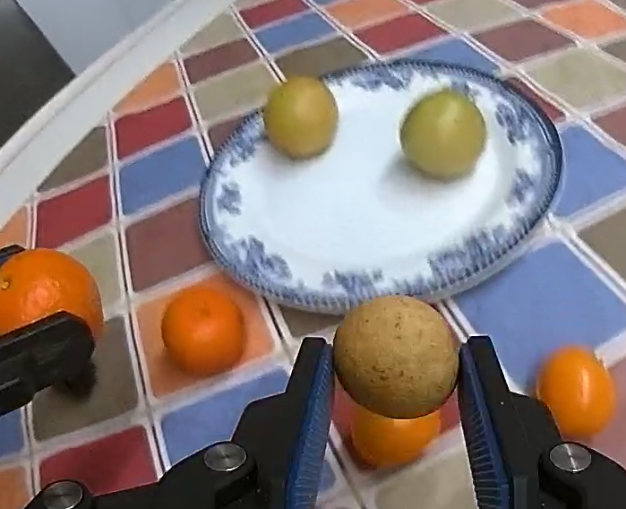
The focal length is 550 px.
<question>Of the two, the spot at pixel 354,23 and the spot at pixel 135,219, which is closest to the camera?</question>
<answer>the spot at pixel 135,219</answer>
<question>The spot at pixel 83,281 — depth?</question>
<answer>0.158 metres</answer>
<question>Distance from camera to the spot at pixel 186,343: does it exceed 0.56 metres?</question>
<answer>no</answer>
<question>Please give distance of the spot at pixel 304,4 from the spot at pixel 186,343.</question>
<answer>0.429 metres</answer>
<question>what depth is the spot at pixel 393,348 at</question>
<answer>0.111 metres</answer>
